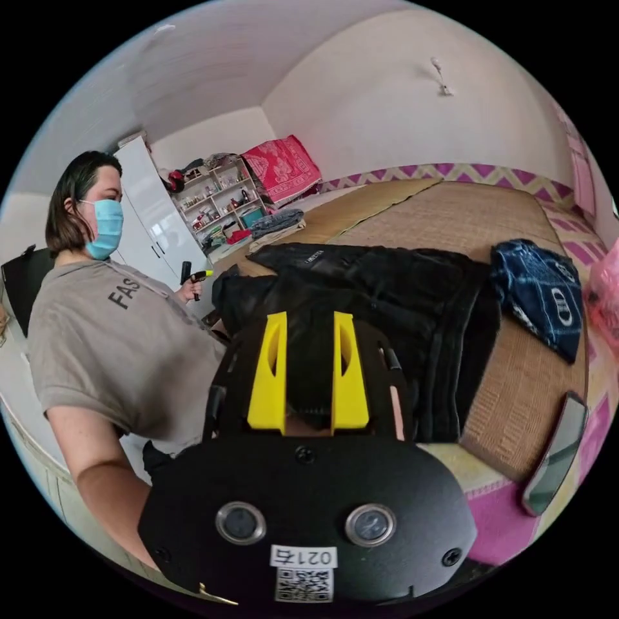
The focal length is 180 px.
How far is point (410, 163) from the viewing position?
245.9 centimetres

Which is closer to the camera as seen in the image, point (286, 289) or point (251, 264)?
point (286, 289)

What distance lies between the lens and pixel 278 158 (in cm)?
377.3

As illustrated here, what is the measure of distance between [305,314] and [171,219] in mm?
4259

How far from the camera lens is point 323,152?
12.010 ft

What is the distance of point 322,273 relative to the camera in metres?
1.030

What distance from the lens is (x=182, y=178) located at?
10.258 feet

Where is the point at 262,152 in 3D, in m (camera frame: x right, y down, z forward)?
(-1.333, -4.243, 3.585)

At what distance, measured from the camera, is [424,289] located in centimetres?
63.5

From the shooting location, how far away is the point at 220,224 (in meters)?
4.460

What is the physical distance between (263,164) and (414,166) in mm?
3617

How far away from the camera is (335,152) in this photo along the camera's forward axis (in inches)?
135.08

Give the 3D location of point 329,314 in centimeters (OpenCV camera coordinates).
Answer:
(6.9, 0.1, 74.5)

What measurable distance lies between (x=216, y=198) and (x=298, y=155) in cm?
255.4

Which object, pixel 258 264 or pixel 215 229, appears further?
pixel 215 229

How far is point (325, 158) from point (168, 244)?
438.0 cm

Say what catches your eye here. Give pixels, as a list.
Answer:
- black jeans (387, 284)
- dark blue patterned garment (541, 296)
- phone (554, 454)

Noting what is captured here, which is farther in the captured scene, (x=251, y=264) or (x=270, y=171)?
(x=270, y=171)
